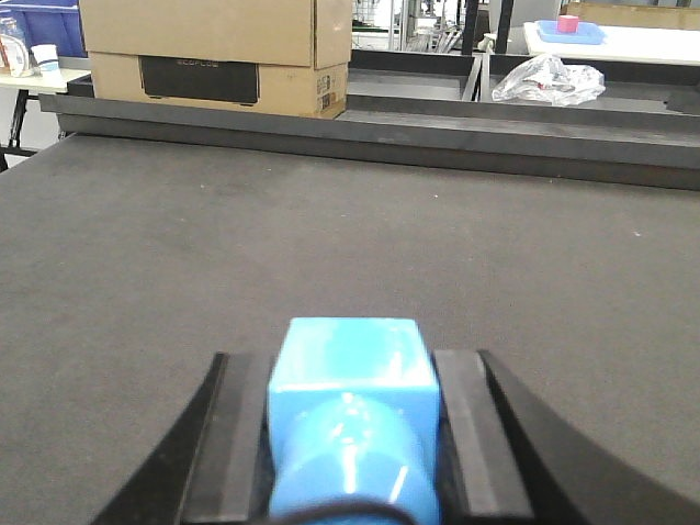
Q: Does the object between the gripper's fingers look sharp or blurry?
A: A bit blurry
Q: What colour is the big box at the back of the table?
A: Brown
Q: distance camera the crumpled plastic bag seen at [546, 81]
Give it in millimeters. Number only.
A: 1660
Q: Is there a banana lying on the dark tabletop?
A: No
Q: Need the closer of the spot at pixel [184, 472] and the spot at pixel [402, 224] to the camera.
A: spot at pixel [184, 472]
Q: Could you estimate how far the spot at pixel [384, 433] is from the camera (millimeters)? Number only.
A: 90
